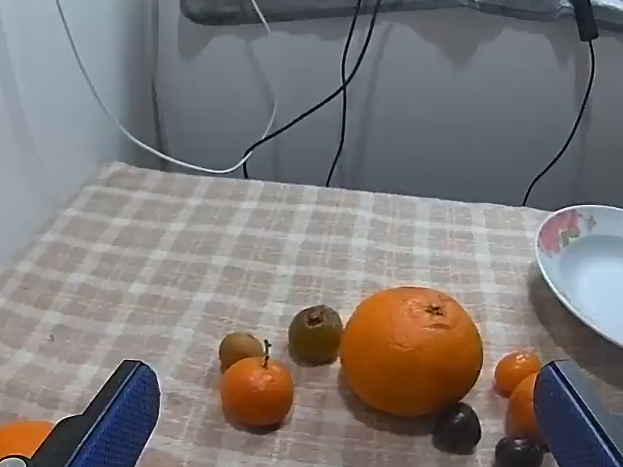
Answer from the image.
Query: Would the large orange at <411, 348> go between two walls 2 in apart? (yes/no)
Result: No.
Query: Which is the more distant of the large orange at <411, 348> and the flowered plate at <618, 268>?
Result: flowered plate
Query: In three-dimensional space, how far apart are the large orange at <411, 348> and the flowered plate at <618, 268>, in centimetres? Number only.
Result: 23.7
